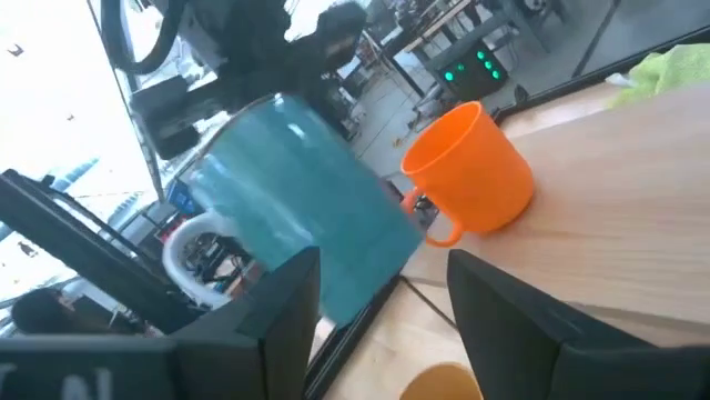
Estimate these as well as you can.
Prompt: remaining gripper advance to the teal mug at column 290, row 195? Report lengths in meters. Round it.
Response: Approx. 0.08 meters

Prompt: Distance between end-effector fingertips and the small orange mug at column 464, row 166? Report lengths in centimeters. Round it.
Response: Approx. 19 centimeters

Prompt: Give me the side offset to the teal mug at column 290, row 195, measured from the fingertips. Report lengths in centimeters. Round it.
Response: Left 4 centimeters

